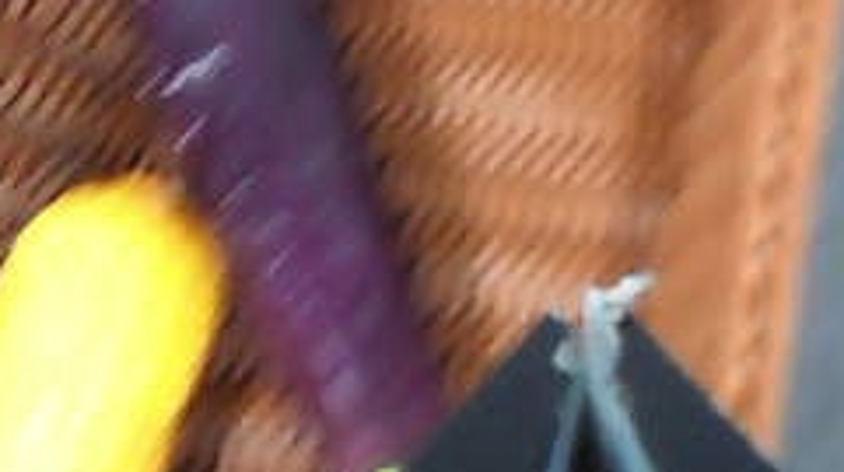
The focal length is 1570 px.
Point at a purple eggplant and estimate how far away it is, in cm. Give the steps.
Location: (246, 82)
Edges: (208, 213), (364, 161)
Apparent size = √((364 - 208)² + (213 - 161)²) = 164 px
True size ≈ 3.4 cm
Distance = focal length · true size / apparent size = 1570 · 3.4 / 164 = 32.5 cm
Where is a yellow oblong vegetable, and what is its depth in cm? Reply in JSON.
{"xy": [106, 302], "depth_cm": 31.9}
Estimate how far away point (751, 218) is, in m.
0.30
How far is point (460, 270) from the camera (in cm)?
36.5
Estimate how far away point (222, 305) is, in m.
0.34
